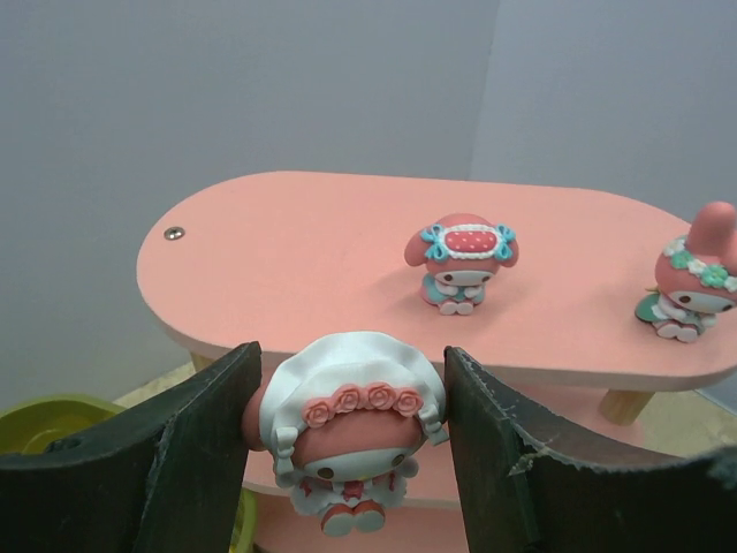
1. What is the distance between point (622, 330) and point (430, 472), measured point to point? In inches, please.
7.3 in.
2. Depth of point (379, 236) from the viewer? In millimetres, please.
304 mm.
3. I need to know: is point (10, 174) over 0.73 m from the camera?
No.
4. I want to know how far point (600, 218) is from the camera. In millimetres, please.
331 mm.
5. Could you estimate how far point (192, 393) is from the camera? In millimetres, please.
99 mm.
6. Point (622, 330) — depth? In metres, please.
0.252 m.
